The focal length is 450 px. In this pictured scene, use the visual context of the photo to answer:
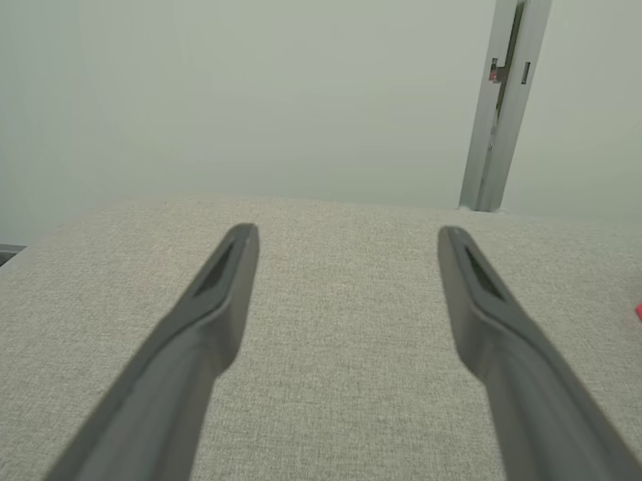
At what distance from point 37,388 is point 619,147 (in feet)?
2.803

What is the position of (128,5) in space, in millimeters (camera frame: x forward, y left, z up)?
(686, 304, 372)

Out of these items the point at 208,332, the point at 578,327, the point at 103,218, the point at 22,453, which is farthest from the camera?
the point at 103,218

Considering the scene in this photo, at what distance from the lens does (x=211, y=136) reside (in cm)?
78.5

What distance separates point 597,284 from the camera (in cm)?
36.6

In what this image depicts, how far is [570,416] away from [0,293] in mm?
419

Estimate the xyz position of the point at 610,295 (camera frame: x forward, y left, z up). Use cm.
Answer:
(35.2, -23.1, -4.4)

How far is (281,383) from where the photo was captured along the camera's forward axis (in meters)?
0.273

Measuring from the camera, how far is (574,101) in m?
0.702

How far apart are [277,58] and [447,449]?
636mm

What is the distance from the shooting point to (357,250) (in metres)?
0.404

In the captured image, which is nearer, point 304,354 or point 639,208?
point 304,354

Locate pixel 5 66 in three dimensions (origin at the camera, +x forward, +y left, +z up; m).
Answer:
(0.748, 0.544, 0.300)

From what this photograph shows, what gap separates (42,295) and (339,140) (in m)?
0.534

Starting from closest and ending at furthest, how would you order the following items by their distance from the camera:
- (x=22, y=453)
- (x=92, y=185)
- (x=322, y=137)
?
(x=22, y=453), (x=322, y=137), (x=92, y=185)

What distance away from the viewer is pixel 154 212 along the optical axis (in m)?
0.476

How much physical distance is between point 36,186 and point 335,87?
0.610 meters

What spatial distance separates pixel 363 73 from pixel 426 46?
107 mm

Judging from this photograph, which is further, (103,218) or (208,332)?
(103,218)

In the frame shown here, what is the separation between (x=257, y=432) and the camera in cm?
24.7

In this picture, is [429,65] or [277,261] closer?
[277,261]

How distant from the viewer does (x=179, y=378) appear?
0.070m

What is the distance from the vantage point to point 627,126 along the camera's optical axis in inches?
28.14
